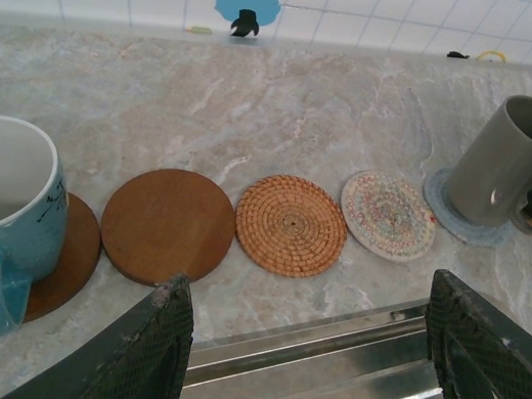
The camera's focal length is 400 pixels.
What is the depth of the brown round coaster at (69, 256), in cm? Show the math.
Physical span ≈ 8.1 cm
Opposite edges: (50, 312), (90, 208)
Span in pixels = √((90 − 50)² + (312 − 208)²) = 111 px
Depth = focal length × physical span ÷ span in pixels = 400 × 8.1 ÷ 111 = 29.2 cm
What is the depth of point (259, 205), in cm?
38.0
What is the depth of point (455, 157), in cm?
51.5
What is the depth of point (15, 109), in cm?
38.0
